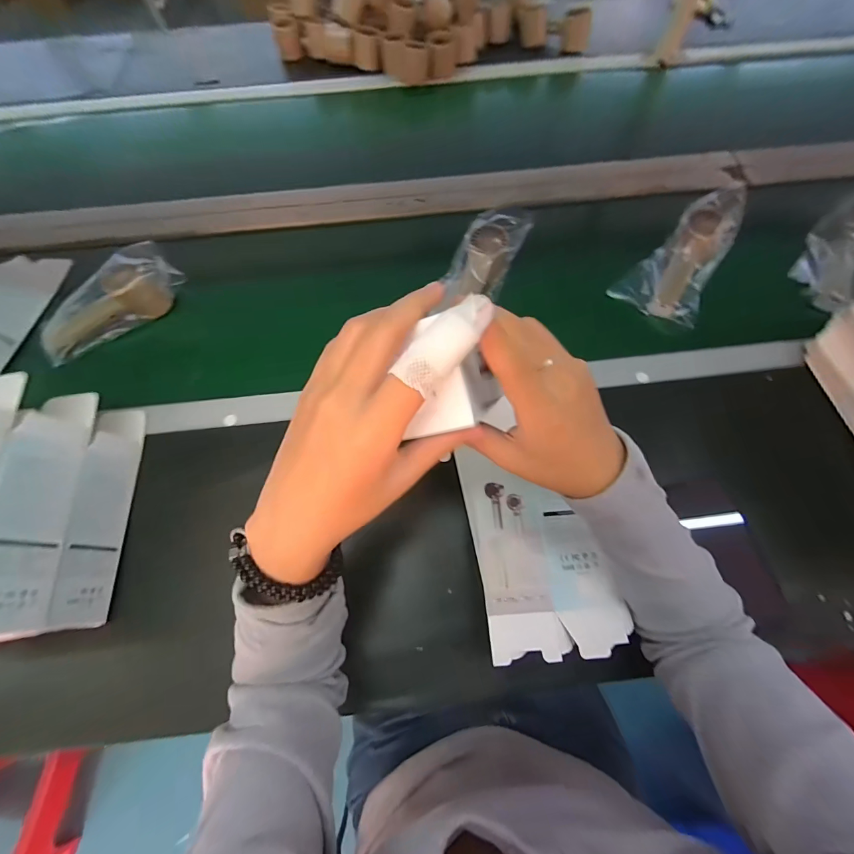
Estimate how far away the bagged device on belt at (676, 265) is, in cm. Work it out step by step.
Opposite edges: (738, 183), (661, 325)
Physical size: about 22.0 cm
Size in pixels = sqrt((738 - 661)^2 + (325 - 183)^2) = 162 px
Focal length: about 370 px
Distance from the camera = focal length * physical size / size in pixels = 370 * 22.0 / 162 = 50.2 cm
